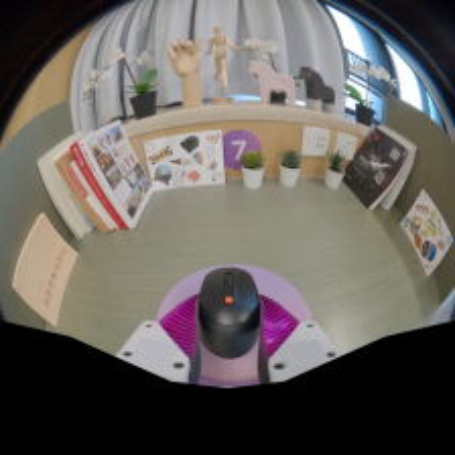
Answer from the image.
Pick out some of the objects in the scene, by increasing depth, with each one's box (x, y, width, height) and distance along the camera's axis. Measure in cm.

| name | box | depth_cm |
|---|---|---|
| purple round mat | [156, 264, 155, 124] | 23.6 |
| book | [71, 120, 81, 110] | 29.6 |
| white potted orchid | [83, 49, 75, 69] | 36.2 |
| white wall socket | [333, 132, 25, 28] | 41.6 |
| white wall socket | [301, 126, 28, 30] | 41.9 |
| small potted succulent | [242, 150, 22, 39] | 43.0 |
| small potted succulent | [280, 150, 21, 37] | 43.1 |
| small potted succulent | [325, 152, 20, 37] | 43.4 |

